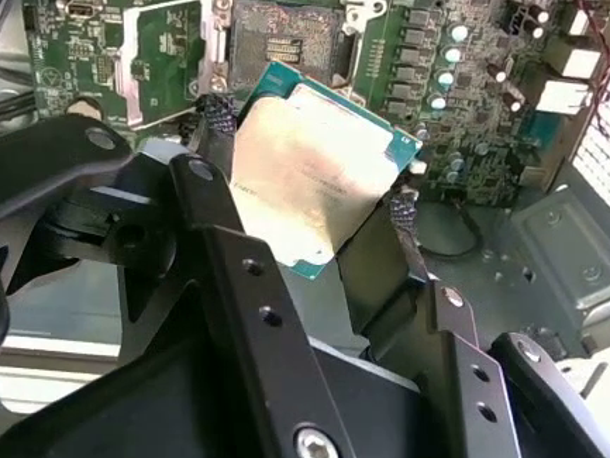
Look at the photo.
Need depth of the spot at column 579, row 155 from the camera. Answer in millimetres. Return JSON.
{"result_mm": 313}
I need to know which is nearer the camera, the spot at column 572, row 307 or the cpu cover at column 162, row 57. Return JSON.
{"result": "spot at column 572, row 307"}
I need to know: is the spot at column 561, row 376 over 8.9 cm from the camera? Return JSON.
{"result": true}
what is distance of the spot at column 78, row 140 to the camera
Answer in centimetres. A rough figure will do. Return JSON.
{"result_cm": 10}
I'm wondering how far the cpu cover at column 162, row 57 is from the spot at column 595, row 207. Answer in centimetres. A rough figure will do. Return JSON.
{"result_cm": 24}
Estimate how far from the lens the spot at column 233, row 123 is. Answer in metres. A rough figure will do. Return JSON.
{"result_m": 0.14}
